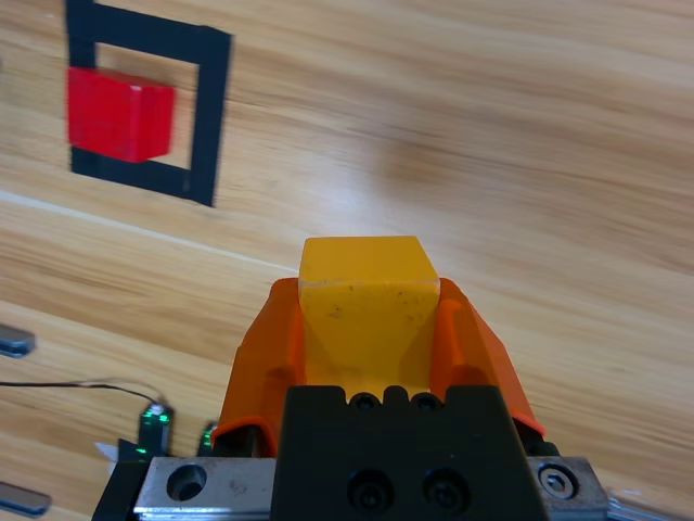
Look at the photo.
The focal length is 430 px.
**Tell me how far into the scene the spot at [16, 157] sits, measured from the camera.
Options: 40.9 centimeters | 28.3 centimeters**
28.3 centimeters

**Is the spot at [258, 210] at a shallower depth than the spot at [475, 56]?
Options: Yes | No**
No

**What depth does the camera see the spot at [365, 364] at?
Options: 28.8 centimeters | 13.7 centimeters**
13.7 centimeters

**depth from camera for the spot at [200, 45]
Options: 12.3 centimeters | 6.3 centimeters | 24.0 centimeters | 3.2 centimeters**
24.0 centimeters

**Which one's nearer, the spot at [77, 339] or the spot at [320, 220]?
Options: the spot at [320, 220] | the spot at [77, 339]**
the spot at [320, 220]

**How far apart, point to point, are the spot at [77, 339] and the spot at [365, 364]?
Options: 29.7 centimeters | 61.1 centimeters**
29.7 centimeters

